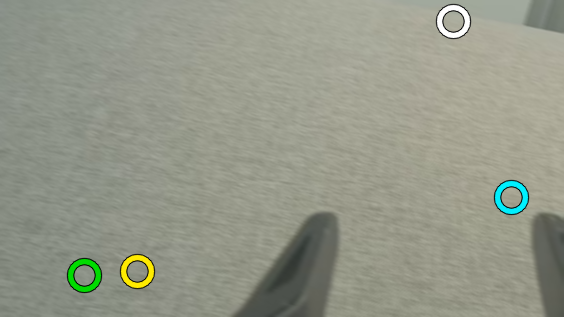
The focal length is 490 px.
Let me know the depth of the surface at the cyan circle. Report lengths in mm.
217
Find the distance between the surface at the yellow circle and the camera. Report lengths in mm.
199
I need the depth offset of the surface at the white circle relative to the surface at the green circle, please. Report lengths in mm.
195
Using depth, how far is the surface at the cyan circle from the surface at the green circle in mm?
184
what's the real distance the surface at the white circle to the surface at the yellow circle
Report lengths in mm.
320
